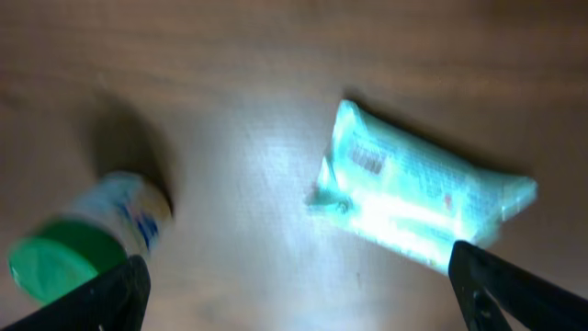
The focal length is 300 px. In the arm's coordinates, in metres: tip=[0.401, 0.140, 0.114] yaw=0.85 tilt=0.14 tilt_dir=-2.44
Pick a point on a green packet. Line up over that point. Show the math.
Green packet: pixel (405, 194)
Where the gripper would land: (316, 143)
Error right in the image ≈ 0.059 m
Error up in the image ≈ -0.024 m
Image right, in the arm's axes = (cos(yaw), sin(yaw)) = (cos(0.85), sin(0.85)) = (0.660, 0.751)
Image up, in the arm's axes = (-sin(yaw), cos(yaw)) = (-0.751, 0.660)
Move = error right × image right + error up × image up = 0.059 × (0.660, 0.751) + (-0.024) × (-0.751, 0.660) = (0.057, 0.028) m
Target = tip + move = (0.401, 0.140) + (0.057, 0.028) = (0.458, 0.168) m
Distance to move = √(0.057² + 0.028²) = 0.064 m
Lined up before the move (within 0.02 m)? 0.064 ≥ 0.02, so no
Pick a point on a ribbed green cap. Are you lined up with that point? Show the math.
Ribbed green cap: pixel (70, 252)
Where the gripper would land: (316, 143)
Error right in the image ≈ -0.136 m
Error up in the image ≈ -0.046 m
Image right, in the arm's axes = (cos(yaw), sin(yaw)) = (cos(0.85), sin(0.85)) = (0.660, 0.751)
Image up, in the arm's axes = (-sin(yaw), cos(yaw)) = (-0.751, 0.660)
Move = error right × image right + error up × image up = -0.136 × (0.660, 0.751) + (-0.046) × (-0.751, 0.660) = (-0.055, -0.132) m
Target = tip + move = (0.401, 0.140) + (-0.055, -0.132) = (0.346, 0.008) m
Distance to move = √((-0.055)² + (-0.132)²) = 0.143 m
Lined up (within 0.02 m)? 0.143 ≥ 0.02, so no
